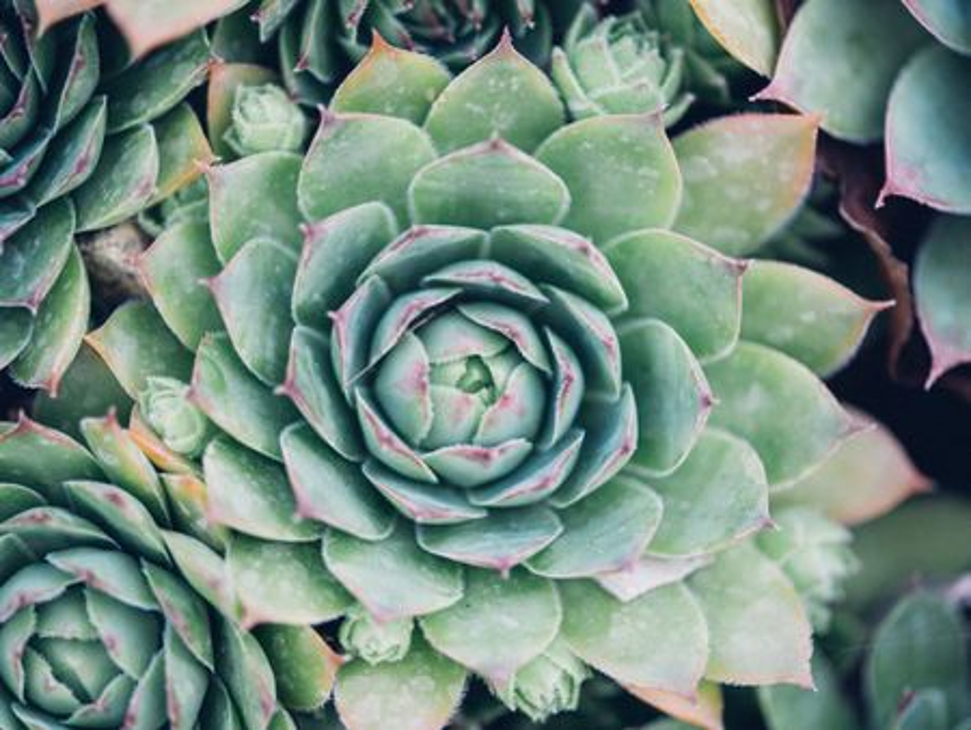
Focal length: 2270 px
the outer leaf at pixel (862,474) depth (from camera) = 32.9 centimetres
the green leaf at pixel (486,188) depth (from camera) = 30.4 centimetres
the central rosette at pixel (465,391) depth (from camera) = 29.7 centimetres
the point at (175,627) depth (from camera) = 28.9 centimetres
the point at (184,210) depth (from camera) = 31.0 centimetres
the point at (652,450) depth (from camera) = 30.5 centimetres
